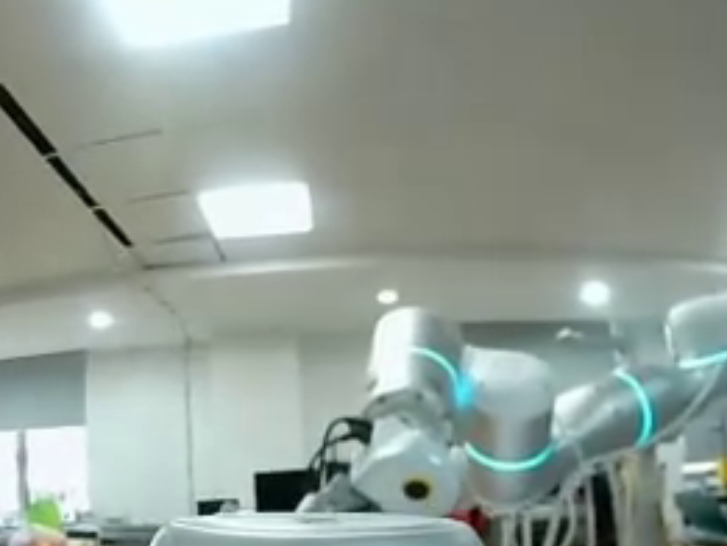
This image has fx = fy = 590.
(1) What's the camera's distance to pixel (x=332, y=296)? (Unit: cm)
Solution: 460.9 centimeters
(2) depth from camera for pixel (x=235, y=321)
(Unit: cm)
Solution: 482.8 centimeters
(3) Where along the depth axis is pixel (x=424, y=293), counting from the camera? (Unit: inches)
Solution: 184.9 inches
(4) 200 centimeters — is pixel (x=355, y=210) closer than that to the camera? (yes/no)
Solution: no
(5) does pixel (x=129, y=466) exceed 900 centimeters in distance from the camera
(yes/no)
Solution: no
